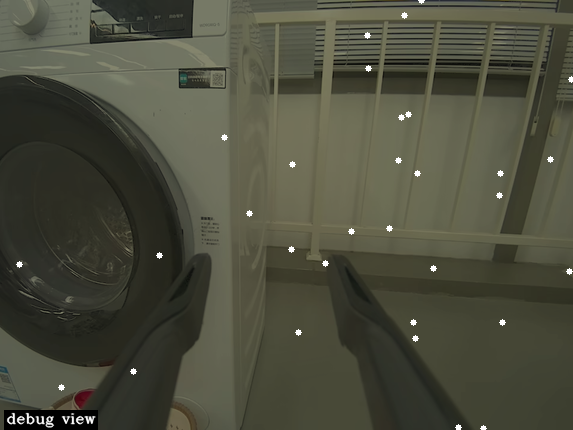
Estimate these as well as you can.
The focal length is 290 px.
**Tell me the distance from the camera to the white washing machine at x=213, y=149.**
41 cm

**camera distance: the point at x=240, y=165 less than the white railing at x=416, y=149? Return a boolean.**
True

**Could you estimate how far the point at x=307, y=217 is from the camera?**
134 cm

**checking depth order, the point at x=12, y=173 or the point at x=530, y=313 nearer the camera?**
The point at x=12, y=173

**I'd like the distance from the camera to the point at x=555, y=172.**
122 cm

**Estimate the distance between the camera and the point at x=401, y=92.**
121 cm

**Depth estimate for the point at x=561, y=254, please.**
137 cm

